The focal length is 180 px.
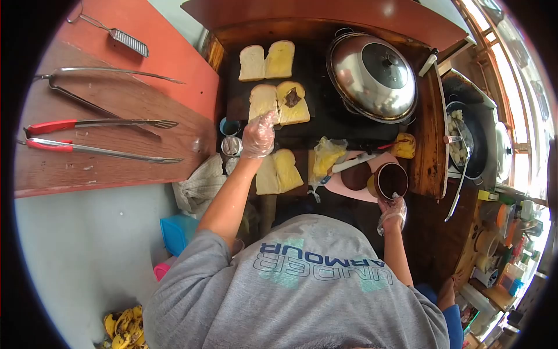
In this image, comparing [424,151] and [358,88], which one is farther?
[424,151]

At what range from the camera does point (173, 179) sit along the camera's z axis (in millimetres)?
409

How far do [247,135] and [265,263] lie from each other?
11.80 inches

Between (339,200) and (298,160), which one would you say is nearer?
(298,160)

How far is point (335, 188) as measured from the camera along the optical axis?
0.680 m

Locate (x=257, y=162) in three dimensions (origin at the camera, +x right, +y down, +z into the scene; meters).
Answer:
(-0.079, -0.047, 0.457)

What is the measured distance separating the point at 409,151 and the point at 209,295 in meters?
0.771

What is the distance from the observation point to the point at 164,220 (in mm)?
486

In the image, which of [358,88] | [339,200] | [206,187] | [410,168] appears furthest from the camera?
[339,200]

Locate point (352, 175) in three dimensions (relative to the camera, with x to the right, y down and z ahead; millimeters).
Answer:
(247, -19, 666)

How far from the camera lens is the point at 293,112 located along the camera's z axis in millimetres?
522

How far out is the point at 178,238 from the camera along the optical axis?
45.0 cm

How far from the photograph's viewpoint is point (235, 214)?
0.411 metres

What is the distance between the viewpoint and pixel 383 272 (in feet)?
0.808

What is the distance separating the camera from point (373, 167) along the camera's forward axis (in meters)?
0.655

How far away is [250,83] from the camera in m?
0.544

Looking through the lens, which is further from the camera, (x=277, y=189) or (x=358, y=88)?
(x=277, y=189)

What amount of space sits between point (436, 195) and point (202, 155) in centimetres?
79.4

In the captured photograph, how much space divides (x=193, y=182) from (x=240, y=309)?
1.343ft

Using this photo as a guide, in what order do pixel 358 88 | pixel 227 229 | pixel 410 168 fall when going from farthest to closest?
pixel 410 168
pixel 358 88
pixel 227 229

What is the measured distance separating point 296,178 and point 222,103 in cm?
40.6

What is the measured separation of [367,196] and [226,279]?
61.5cm

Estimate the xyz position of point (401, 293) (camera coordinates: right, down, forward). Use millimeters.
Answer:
(188, 188, 208)
